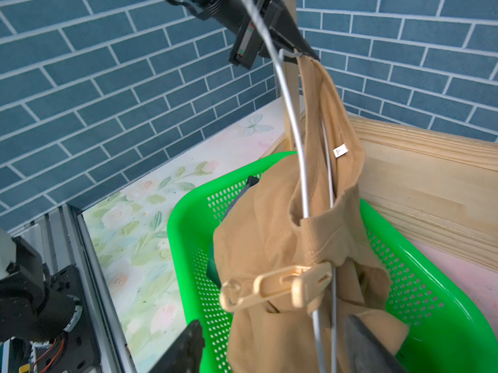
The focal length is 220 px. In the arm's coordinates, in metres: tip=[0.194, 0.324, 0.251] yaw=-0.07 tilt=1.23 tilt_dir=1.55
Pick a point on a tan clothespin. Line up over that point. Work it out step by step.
Tan clothespin: pixel (278, 286)
Spot straight below the gripper: (286, 372)
Offset right in the picture ≈ 0.002 m
Offset up in the picture ≈ 0.024 m
Picture right, in the arm's axes = (cos(yaw), sin(yaw)) = (cos(-0.07), sin(-0.07)) = (0.998, -0.070)
Picture up, in the arm's axes = (-sin(yaw), cos(yaw)) = (0.070, 0.998)
Move = offset right × picture right + offset up × picture up = 0.002 × (0.998, -0.070) + 0.024 × (0.070, 0.998) = (0.004, 0.024) m
Goal = tip + move = (0.194, 0.324) + (0.004, 0.024) = (0.198, 0.348) m
Length of the move = √(0.004² + 0.024²) = 0.024 m
Lined up already (within 0.02 m)? 0.024 ≥ 0.02, so no
